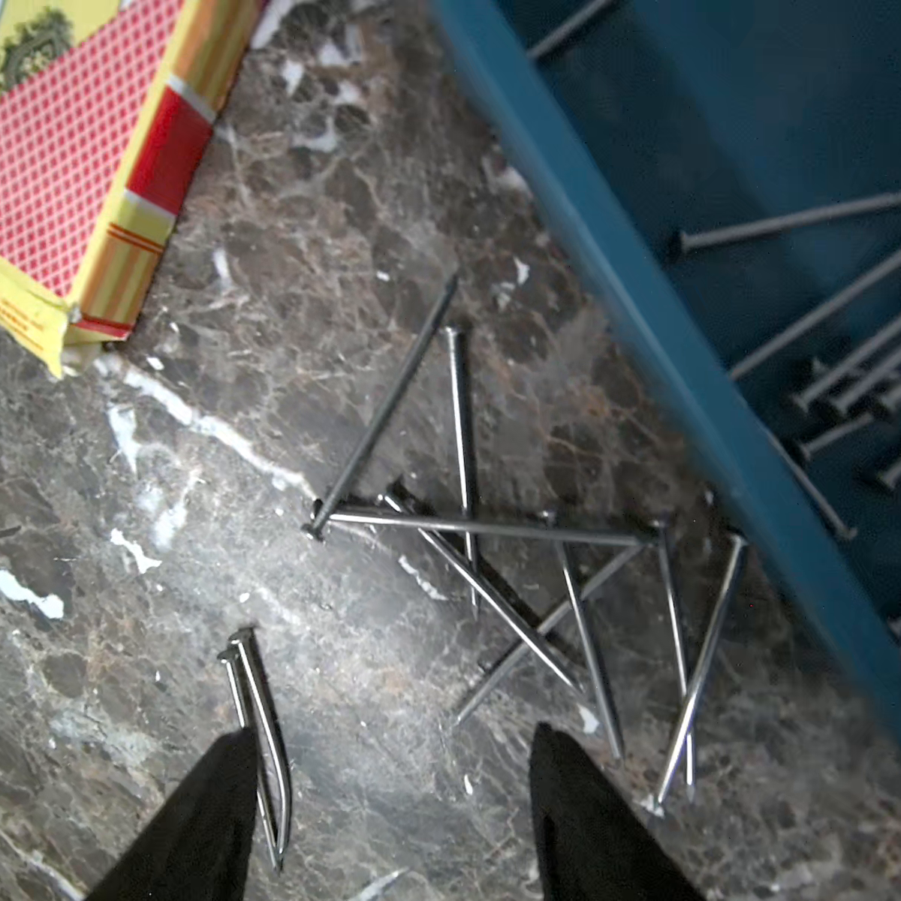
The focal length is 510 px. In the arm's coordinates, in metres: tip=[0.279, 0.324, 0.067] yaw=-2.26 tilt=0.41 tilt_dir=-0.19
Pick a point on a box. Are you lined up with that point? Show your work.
Box: at (66, 98)
Where the gripper would land: (427, 630)
Offset right in the picture ≈ -0.086 m
Offset up in the picture ≈ 0.129 m
Picture right, in the arm's axes = (cos(yaw), sin(yaw)) = (cos(-2.26), sin(-2.26)) = (-0.636, -0.772)
Picture up, in the arm's axes = (-sin(yaw), cos(yaw)) = (0.772, -0.636)
Move = offset right × picture right + offset up × picture up = -0.086 × (-0.636, -0.772) + 0.129 × (0.772, -0.636) = (0.154, -0.016) m
Goal = tip + move = (0.279, 0.324) + (0.154, -0.016) = (0.433, 0.308) m
Length of the move = √(0.154² + (-0.016)²) = 0.155 m
Lined up (within 0.02 m)? 0.155 ≥ 0.02, so no
